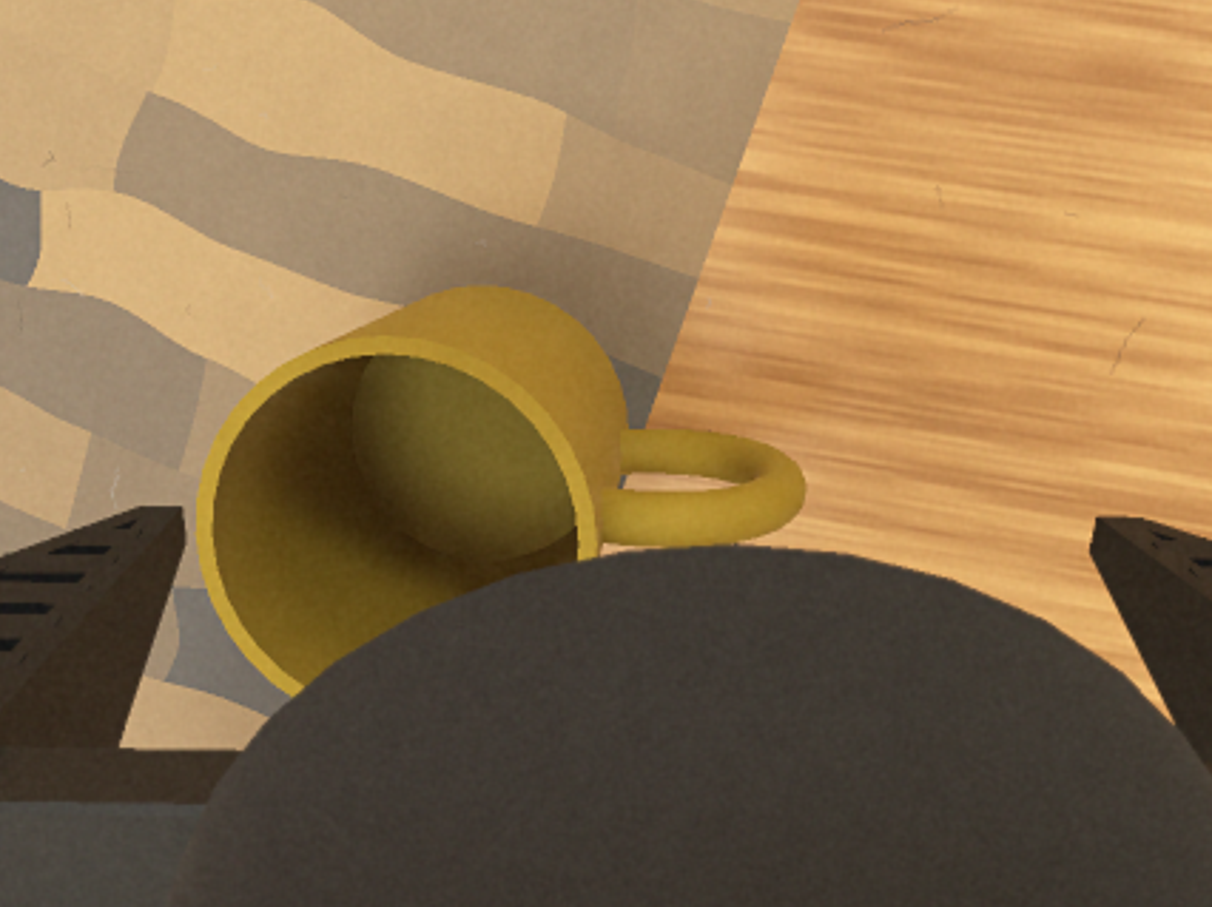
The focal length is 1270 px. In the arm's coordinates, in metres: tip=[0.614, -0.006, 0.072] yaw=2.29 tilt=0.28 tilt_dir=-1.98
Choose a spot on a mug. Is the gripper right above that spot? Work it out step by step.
Mug: at (445, 476)
Where the gripper would land: (672, 325)
Error right in the picture ≈ -0.053 m
Error up in the picture ≈ -0.036 m
Picture right, in the arm's axes = (cos(yaw), sin(yaw)) = (cos(2.29), sin(2.29)) = (-0.659, 0.752)
Picture up, in the arm's axes = (-sin(yaw), cos(yaw)) = (-0.752, -0.659)
Move = error right * picture right + error up * picture up = -0.053 * (-0.659, 0.752) + (-0.036) * (-0.752, -0.659) = (0.062, -0.016) m
Target = tip + move = (0.614, -0.006) + (0.062, -0.016) = (0.676, -0.022) m
Length of the move = sqrt(0.062^2 + (-0.016)^2) = 0.064 m
Lined up (within 0.02 m)? 0.064 >= 0.02, so no
